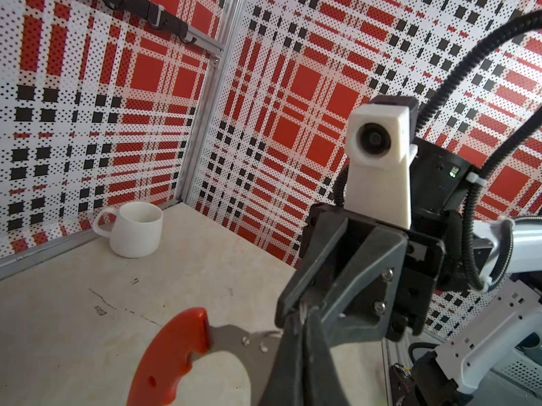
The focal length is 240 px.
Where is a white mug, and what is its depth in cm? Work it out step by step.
Position in the image: (135, 228)
Edges: (93, 229), (162, 229)
Apparent size = 162 - 93 = 69 px
Physical size: about 14.5 cm
Distance = focal length * physical size / apparent size = 240 * 14.5 / 69 = 50.4 cm
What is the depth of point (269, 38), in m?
0.659
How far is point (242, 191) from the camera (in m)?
0.797
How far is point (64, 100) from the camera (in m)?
0.409
